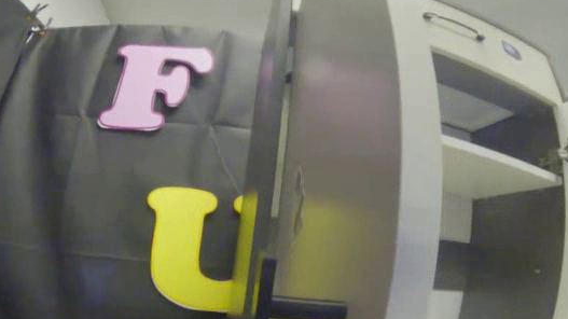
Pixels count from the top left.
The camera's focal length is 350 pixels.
1. Point to a white shoe cabinet, then give the depth in cm.
(x=486, y=169), 22.2 cm
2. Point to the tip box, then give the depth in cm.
no tip box in this image
3. How far would I have to move to get from the spot at pixel (x=338, y=310) to the spot at pixel (x=50, y=183) in a straight line? Give it in cm. Digits only.
33.3
